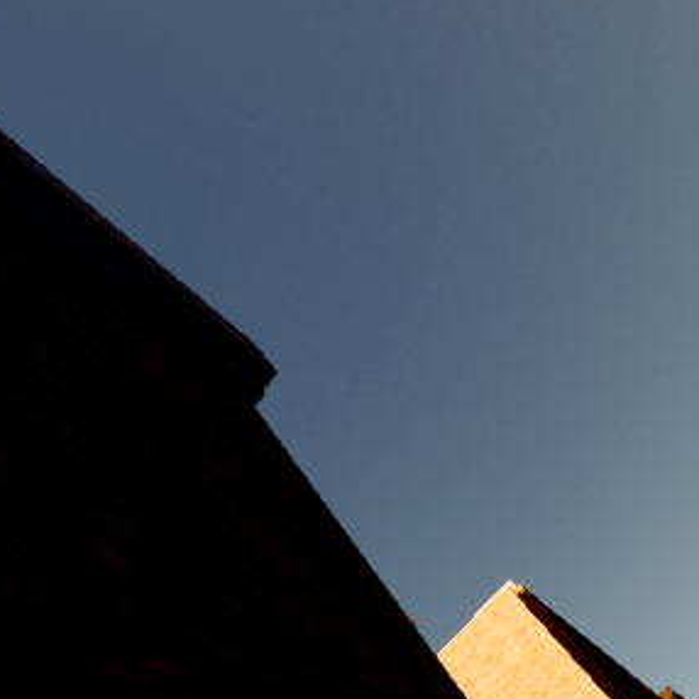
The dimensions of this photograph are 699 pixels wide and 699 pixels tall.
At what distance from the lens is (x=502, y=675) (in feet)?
36.2

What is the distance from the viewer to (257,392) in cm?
632

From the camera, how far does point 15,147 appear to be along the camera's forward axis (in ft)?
19.0

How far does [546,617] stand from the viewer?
37.4 ft

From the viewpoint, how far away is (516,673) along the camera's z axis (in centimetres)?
1090

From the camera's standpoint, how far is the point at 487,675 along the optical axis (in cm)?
1119
